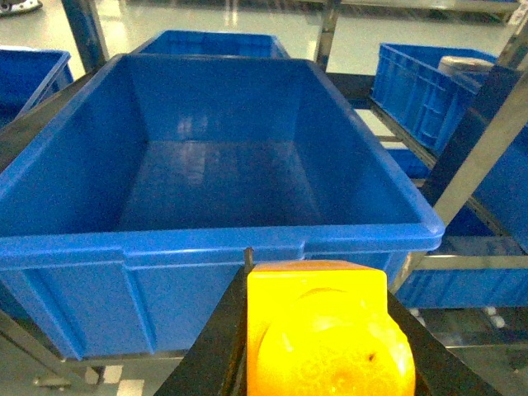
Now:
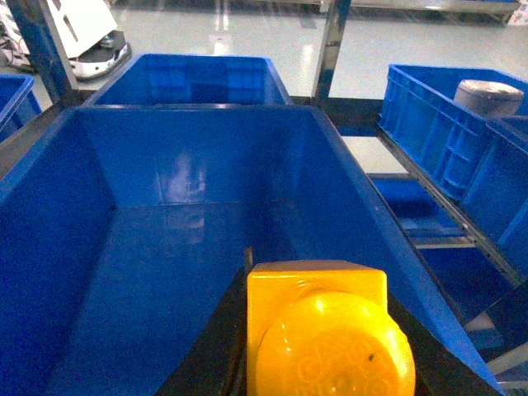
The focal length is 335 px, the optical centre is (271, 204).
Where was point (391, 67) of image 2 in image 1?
[382, 45]
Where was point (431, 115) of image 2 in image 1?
[412, 80]
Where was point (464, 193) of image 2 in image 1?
[435, 142]
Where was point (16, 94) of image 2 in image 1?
[56, 65]
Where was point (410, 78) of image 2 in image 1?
[396, 52]
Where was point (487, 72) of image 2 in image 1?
[468, 51]
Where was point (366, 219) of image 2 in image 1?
[340, 118]
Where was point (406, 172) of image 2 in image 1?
[392, 134]
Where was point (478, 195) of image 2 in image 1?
[445, 140]
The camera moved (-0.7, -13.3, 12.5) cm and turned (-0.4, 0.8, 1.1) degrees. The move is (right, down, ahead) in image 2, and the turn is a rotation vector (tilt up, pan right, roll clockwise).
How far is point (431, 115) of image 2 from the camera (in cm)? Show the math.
In image 1: (412, 80)
Lens distortion: small
Without the rotation = (412, 80) rotated by (0.4, -0.8, -1.1) degrees = (404, 75)
Disparity in y = 75 - 115 = -40 px
Pixels from centre = 75 - 204 = -129 px
Depth = (focal length × move down - pixels from centre × move ahead) / disparity = (335 × (-13.3) - (-129) × 12.5) / (-40) = (-4455.5 - (-1612.5)) / (-40) = -2843 / (-40) = 71.1 cm
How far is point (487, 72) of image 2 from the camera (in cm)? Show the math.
In image 1: (468, 51)
Lens distortion: small
Without the rotation = (468, 51) rotated by (0.4, -0.8, -1.1) degrees = (459, 46)
Disparity in x = 459 - 487 = -28 px
Pixels from centre = 459 - 271 = 188 px
Depth = (focal length × move right - pixels from centre × move ahead) / disparity = (335 × (-0.7) - 188 × 12.5) / (-28) = (-234.5 - 2350) / (-28) = -2584.5 / (-28) = 92.3 cm
